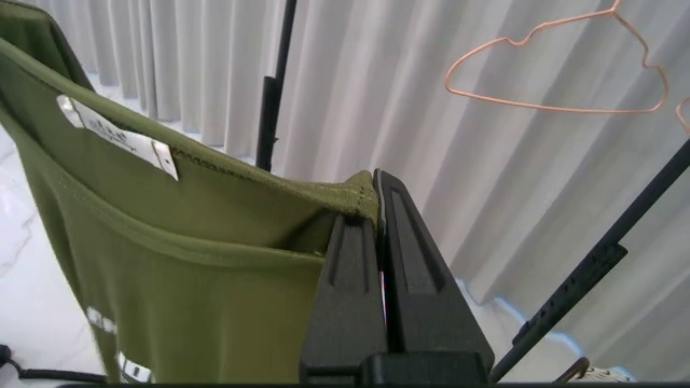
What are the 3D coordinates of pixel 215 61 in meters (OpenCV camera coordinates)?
(-0.599, -0.628, 1.626)

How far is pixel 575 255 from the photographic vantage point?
117.3 centimetres

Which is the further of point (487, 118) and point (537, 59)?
point (487, 118)

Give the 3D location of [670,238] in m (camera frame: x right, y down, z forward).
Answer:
(0.981, 0.129, 1.031)

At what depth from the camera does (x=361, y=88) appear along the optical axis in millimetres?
1328

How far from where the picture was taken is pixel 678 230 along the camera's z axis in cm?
101.1

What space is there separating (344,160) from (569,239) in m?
0.88

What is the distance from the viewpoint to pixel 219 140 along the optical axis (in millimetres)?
1827

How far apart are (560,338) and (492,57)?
107.6cm

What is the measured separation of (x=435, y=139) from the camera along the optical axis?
1279 mm

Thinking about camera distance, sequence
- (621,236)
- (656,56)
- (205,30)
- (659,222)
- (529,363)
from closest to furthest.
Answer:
(621,236)
(656,56)
(659,222)
(529,363)
(205,30)

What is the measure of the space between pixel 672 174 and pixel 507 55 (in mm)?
693

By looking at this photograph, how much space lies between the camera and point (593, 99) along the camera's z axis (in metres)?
0.98

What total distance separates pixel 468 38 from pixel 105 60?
2020 millimetres

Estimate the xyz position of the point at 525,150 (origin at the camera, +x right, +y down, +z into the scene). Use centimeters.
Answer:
(58.9, -14.6, 111.6)

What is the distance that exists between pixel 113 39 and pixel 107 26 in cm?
7.2

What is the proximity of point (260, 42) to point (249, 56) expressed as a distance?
3.19 inches

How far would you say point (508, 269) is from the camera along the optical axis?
1.28 meters

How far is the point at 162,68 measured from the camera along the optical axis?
177.9 cm

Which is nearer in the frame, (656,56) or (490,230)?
(656,56)

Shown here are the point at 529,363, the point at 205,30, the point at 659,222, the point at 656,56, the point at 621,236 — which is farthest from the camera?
the point at 205,30

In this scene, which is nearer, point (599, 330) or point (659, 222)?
point (659, 222)

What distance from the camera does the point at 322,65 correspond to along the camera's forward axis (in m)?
1.38
